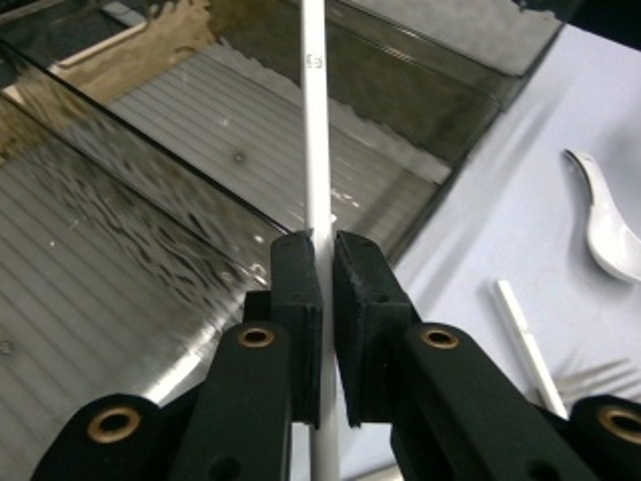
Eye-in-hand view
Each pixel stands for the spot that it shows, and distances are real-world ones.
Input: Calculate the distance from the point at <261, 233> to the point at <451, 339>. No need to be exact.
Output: About 13 cm.
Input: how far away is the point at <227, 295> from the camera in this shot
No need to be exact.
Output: The camera is 19 cm from the point at <227, 295>.
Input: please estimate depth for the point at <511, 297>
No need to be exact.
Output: I'd say 26 cm.
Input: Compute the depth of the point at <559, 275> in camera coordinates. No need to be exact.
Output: 28 cm or so.
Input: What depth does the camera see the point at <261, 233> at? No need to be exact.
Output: Around 19 cm.
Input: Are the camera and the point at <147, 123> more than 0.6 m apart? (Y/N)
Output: N.
